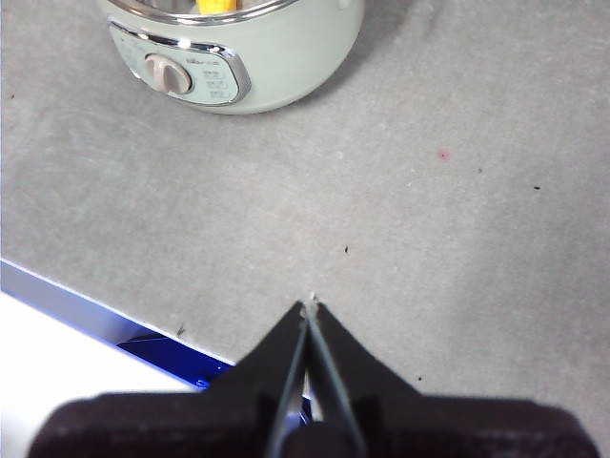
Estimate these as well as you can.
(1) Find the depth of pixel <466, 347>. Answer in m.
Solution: 0.362 m.
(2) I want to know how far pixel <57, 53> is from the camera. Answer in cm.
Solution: 47.0 cm.
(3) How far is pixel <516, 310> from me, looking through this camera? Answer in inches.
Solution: 14.5 in.
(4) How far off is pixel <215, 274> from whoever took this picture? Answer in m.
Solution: 0.391 m.
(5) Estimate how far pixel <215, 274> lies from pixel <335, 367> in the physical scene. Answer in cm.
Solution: 31.7 cm.
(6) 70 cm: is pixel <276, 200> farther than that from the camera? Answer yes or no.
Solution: No.
